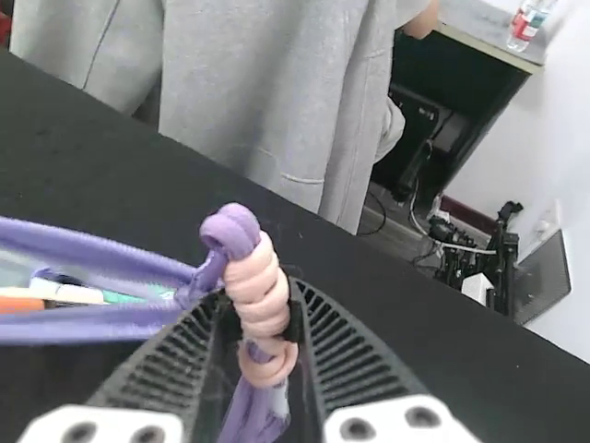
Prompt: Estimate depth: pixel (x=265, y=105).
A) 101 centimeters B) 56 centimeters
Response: B

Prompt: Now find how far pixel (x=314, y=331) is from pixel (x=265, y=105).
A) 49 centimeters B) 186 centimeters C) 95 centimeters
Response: A

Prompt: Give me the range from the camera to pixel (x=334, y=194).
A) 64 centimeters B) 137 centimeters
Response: A

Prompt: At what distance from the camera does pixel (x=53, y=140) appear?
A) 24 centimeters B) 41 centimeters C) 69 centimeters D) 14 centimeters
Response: B

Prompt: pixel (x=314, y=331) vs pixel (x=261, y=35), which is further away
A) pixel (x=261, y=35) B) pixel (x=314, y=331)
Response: A

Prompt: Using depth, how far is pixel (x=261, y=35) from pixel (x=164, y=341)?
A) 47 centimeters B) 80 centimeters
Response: A

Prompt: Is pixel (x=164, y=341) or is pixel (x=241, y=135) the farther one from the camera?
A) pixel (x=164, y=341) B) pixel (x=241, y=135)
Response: B

